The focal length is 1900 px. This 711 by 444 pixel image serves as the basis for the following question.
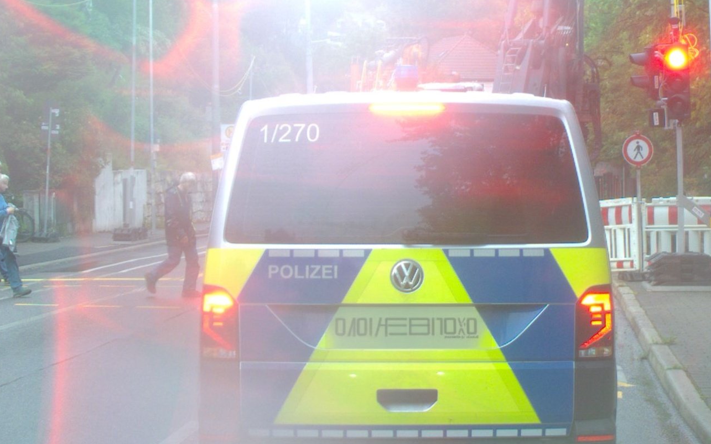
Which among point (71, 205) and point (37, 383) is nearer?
point (37, 383)

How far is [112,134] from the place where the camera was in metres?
45.9

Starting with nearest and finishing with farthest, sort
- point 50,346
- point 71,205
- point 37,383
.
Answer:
1. point 37,383
2. point 50,346
3. point 71,205

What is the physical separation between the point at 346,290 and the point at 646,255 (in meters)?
19.9

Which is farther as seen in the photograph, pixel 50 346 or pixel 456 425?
pixel 50 346

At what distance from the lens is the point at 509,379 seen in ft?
25.9

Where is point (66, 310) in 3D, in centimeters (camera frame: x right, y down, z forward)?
(-326, 99, 2149)

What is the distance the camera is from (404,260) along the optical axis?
25.8ft

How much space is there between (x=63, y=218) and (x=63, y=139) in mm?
1900

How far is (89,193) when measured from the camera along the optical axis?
149 feet

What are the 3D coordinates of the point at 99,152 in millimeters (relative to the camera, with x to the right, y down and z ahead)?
(-6136, -1661, 45620)

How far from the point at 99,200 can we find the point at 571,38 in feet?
57.7

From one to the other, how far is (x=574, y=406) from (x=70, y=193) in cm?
3638

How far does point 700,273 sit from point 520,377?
50.8ft

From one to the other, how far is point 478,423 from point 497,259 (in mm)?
682

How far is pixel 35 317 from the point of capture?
20399 mm

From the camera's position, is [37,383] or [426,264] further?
[37,383]

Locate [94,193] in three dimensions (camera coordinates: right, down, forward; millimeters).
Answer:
(-6272, -677, 45863)

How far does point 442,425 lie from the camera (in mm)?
7874

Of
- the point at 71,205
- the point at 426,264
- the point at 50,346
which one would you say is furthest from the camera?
the point at 71,205

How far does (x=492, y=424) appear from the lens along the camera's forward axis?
25.8 feet

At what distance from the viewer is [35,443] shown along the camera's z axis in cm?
1140

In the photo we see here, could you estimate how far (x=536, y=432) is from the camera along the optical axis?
7.87 metres
